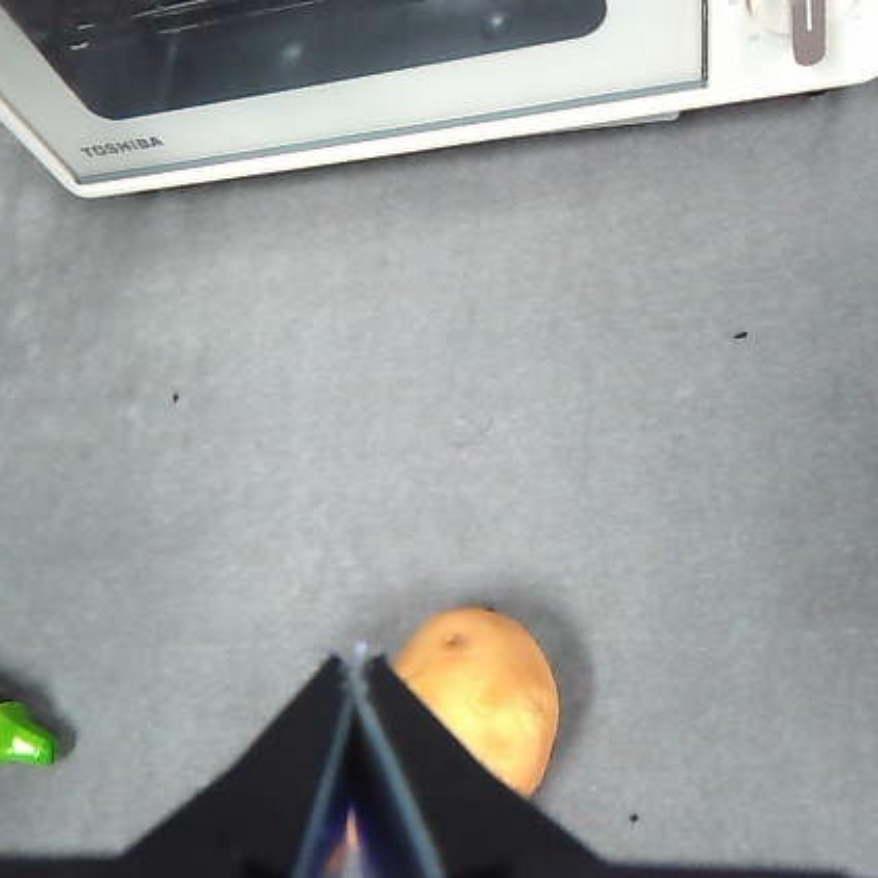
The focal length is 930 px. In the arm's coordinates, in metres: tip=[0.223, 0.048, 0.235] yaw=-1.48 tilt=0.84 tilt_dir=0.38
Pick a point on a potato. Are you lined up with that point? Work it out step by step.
Potato: pixel (480, 694)
Going straight down, the gripper lands at: (546, 823)
Error right in the image ≈ -0.012 m
Error up in the image ≈ 0.034 m
Image right, in the arm's axes = (cos(yaw), sin(yaw)) = (cos(-1.48), sin(-1.48)) = (0.091, -0.996)
Image up, in the arm's axes = (-sin(yaw), cos(yaw)) = (0.996, 0.091)
Move = error right × image right + error up × image up = -0.012 × (0.091, -0.996) + 0.034 × (0.996, 0.091) = (0.033, 0.015) m
New position = tip + move = (0.223, 0.048) + (0.033, 0.015) = (0.256, 0.063) m
Distance to move = √(0.033² + 0.015²) = 0.036 m
Lined up (within 0.02 m)? 0.036 ≥ 0.02, so no
